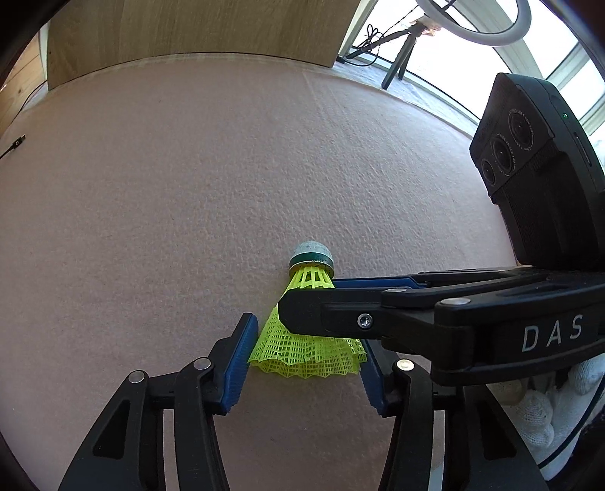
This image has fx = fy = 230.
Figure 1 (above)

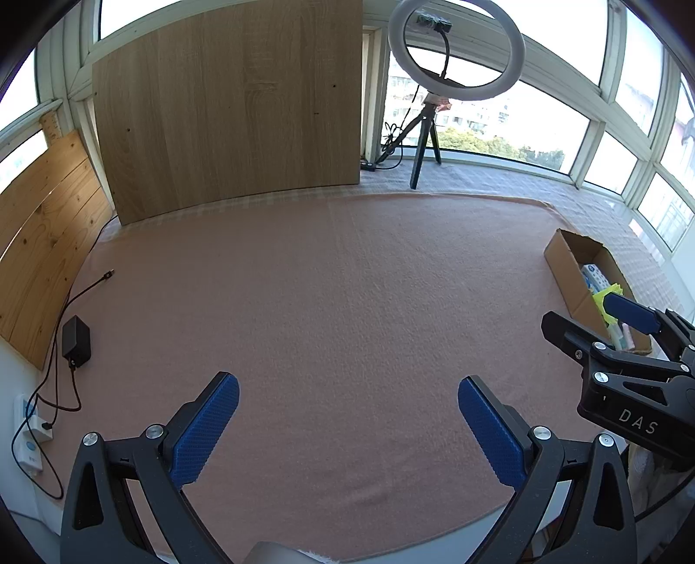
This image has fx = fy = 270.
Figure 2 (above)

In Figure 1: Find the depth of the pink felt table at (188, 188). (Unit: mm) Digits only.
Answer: 147
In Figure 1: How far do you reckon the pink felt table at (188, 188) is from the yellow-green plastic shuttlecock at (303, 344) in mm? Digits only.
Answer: 130
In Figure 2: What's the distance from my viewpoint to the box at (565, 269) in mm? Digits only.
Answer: 348
